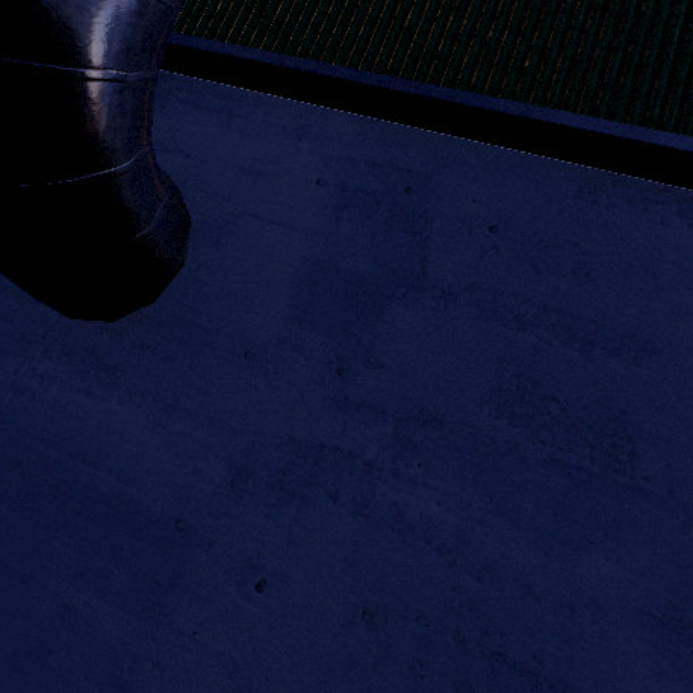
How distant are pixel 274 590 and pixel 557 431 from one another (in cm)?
147

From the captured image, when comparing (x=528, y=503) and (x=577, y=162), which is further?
(x=577, y=162)

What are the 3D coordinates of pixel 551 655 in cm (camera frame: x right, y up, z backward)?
(83, -124, -211)

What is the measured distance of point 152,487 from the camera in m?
2.44

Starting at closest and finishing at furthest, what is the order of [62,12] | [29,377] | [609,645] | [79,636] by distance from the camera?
[62,12]
[609,645]
[79,636]
[29,377]

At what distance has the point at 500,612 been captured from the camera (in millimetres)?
2161

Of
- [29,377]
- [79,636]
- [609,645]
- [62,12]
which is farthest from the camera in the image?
[29,377]

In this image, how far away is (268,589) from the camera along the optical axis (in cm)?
229

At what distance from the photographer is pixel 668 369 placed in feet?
7.39

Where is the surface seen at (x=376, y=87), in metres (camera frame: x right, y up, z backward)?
(0.15, 1.37, -2.43)

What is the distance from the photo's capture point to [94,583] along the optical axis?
239cm

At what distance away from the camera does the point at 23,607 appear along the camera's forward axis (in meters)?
2.41

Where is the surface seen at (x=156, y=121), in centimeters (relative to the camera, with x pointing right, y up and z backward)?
(-119, 141, -287)

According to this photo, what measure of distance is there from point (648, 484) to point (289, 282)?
6.18 ft

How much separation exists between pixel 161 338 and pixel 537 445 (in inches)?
76.9

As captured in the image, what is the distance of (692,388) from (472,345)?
3.12ft

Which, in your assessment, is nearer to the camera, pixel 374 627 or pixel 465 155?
pixel 374 627

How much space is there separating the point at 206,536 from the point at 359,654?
85 cm

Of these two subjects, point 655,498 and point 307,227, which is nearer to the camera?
point 655,498

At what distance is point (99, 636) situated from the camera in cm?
234

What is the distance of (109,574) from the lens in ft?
7.83

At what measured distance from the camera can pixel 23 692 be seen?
2.34 m

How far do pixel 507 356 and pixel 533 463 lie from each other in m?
0.49
